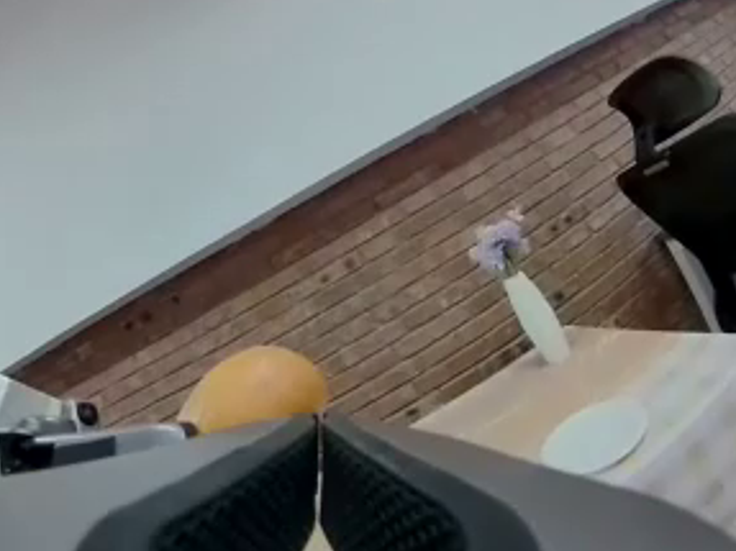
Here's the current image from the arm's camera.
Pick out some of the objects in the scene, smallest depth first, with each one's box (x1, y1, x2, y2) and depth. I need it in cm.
orange round object: [180, 346, 328, 433]; 18.9 cm
white plate: [541, 397, 649, 474]; 41.7 cm
white vase: [503, 272, 569, 364]; 76.2 cm
purple flower: [469, 208, 531, 279]; 78.6 cm

